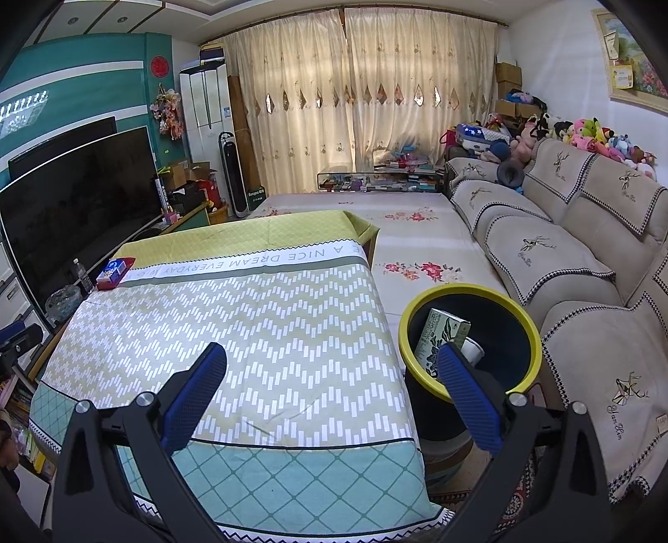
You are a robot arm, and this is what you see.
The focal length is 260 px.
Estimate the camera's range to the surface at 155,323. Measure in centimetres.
about 32.5 cm

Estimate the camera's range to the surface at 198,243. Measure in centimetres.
about 51.0 cm

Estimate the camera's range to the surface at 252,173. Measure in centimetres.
about 275.1 cm

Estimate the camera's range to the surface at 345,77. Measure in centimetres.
about 214.0 cm

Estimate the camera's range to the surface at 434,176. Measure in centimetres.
about 229.3 cm

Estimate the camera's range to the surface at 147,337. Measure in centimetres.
about 30.1 cm

